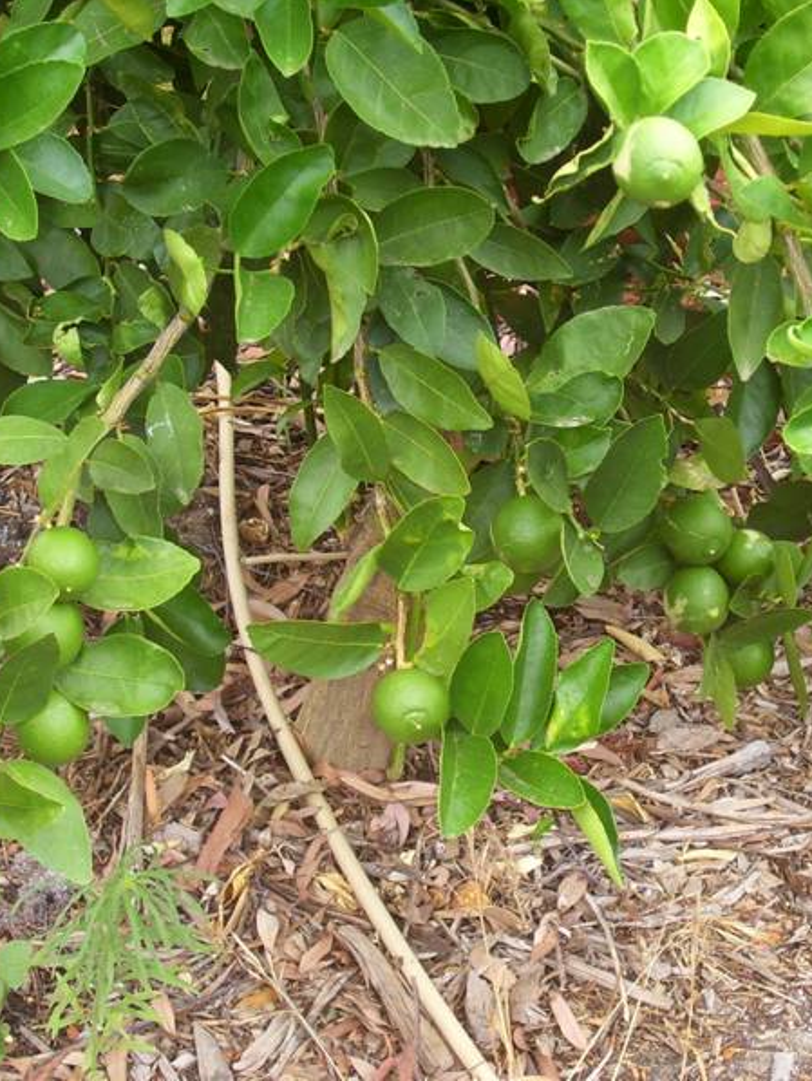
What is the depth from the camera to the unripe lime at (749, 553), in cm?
186.0
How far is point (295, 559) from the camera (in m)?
2.20
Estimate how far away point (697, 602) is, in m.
1.81
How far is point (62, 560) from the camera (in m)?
1.67
